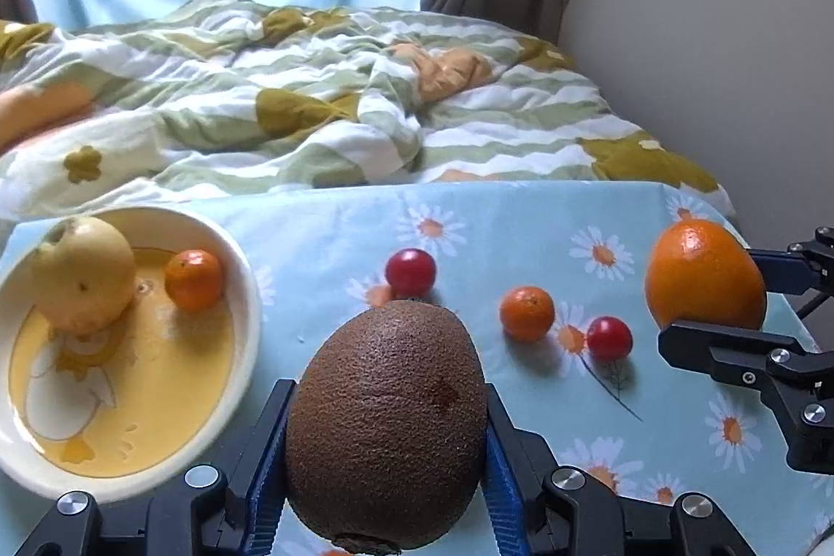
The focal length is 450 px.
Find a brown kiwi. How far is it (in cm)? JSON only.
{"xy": [387, 416], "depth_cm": 8.9}
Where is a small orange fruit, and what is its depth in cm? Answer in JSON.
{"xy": [525, 310], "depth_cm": 26.5}
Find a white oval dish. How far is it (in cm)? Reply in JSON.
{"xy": [160, 228], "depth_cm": 27.7}
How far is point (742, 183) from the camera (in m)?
0.702
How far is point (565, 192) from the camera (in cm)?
38.8
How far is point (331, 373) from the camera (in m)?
0.099
